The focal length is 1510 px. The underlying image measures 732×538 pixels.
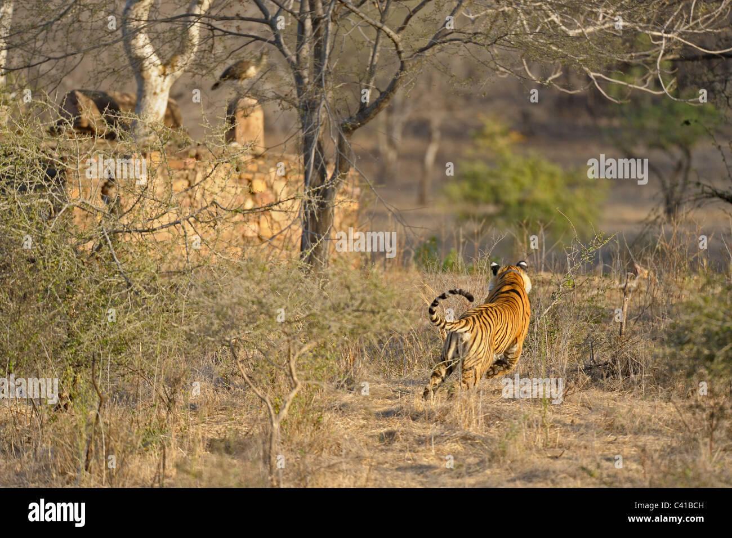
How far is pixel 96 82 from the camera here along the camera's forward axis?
1575 centimetres

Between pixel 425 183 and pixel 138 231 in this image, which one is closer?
pixel 138 231

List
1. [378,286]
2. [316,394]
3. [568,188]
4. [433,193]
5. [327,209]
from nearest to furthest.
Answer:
1. [378,286]
2. [316,394]
3. [327,209]
4. [568,188]
5. [433,193]

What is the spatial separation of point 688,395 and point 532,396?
1.35 meters

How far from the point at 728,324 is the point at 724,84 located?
424 inches

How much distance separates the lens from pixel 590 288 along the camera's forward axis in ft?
47.8

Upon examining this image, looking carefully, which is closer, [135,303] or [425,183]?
[135,303]

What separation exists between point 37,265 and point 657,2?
7.55 metres

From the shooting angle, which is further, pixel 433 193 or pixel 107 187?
pixel 433 193

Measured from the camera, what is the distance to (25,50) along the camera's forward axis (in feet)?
48.6

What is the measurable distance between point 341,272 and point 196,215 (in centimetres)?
237

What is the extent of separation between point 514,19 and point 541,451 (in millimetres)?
6646

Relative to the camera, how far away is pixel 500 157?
50.0 meters

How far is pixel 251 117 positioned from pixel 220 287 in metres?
9.14

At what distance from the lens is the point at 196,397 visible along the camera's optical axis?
39.2 feet

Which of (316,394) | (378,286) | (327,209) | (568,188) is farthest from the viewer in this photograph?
(568,188)

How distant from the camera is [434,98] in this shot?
71.9 metres

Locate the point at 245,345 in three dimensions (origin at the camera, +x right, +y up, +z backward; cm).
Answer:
(-80, -51, -994)

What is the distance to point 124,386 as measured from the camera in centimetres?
1164

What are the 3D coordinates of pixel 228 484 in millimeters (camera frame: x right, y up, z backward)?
(-745, -1173, -8203)

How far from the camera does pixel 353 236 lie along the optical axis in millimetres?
17656

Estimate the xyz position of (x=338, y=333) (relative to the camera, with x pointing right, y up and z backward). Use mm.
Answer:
(-175, -404, -9461)

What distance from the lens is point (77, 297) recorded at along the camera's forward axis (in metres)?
10.4
